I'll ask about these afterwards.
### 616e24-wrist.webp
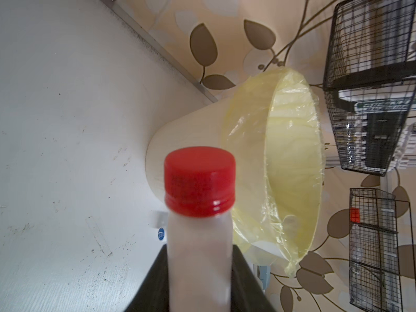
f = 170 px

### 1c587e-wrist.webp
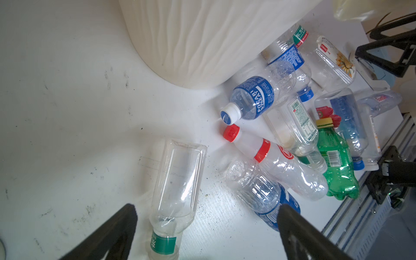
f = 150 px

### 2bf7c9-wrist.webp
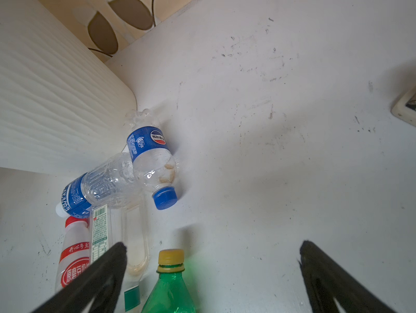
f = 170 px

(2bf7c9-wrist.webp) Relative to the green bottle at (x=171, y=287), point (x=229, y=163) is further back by 59 mm.
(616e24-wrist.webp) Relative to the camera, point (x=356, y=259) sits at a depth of 634 mm.
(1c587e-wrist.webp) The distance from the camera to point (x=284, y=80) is 266 mm.
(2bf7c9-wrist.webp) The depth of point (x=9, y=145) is 228 mm.
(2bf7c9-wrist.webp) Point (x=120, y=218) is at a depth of 265 mm.
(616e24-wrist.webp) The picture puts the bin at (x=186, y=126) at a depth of 308 mm.
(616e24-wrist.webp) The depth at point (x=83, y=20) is 313 mm.
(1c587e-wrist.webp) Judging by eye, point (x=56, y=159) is 186 mm from the camera.
